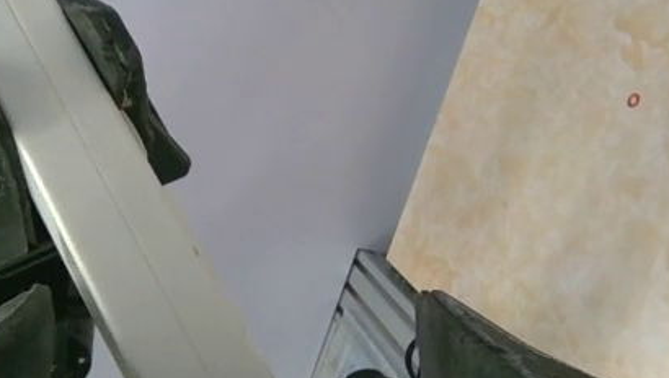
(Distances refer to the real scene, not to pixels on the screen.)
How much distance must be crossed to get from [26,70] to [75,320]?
0.20 metres

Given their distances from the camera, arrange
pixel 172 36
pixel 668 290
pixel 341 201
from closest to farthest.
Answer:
pixel 668 290 → pixel 172 36 → pixel 341 201

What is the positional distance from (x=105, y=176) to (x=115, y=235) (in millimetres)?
11

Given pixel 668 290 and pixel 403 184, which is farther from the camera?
pixel 403 184

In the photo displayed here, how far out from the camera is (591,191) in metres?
0.51

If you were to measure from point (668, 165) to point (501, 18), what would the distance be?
0.789 ft

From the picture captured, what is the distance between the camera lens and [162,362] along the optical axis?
0.11 metres

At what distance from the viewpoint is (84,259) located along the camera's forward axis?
11.2cm

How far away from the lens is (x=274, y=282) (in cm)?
77.4

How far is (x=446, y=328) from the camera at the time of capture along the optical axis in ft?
0.43

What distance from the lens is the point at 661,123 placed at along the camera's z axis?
1.540 ft

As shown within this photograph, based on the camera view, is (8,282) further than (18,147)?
Yes

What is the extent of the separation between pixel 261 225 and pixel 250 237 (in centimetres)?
1.7

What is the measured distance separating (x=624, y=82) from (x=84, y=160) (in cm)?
45.8

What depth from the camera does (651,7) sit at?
49.7 cm

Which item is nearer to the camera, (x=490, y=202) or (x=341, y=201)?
(x=490, y=202)

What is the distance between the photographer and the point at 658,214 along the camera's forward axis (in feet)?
1.50

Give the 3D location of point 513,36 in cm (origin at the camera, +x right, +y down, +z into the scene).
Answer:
(15.0, -13.0, 62.6)

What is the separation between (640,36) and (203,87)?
37.4 cm

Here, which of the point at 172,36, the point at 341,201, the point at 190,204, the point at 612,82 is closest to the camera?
the point at 612,82

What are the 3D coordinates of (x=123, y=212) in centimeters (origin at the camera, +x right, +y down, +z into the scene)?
(-3.6, 0.4, 11.6)

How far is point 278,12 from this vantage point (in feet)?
2.22

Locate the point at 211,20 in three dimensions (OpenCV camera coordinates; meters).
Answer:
(-0.117, -0.158, 0.657)
